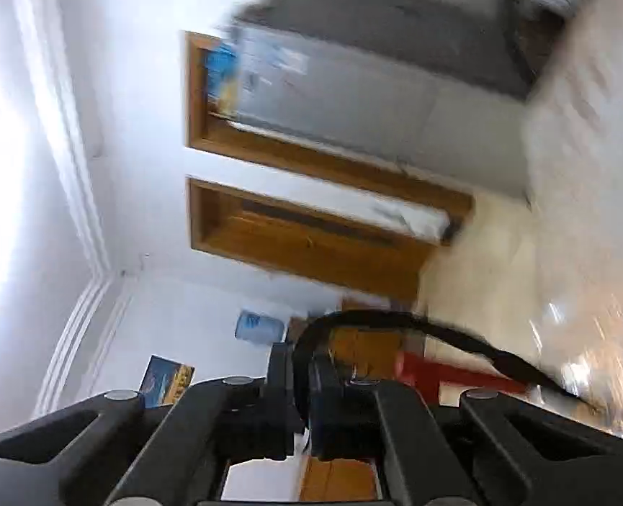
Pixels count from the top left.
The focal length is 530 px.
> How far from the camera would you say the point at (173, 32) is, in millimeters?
Roughly 2618 millimeters.
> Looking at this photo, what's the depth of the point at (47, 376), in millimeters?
Roughly 3721 millimeters.
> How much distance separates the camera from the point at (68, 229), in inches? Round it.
Roughly 143 inches.
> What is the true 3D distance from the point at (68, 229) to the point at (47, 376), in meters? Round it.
Roughly 1.16 meters.
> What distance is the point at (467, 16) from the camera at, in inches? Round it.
Roughly 83 inches.
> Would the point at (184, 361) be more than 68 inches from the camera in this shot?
Yes.
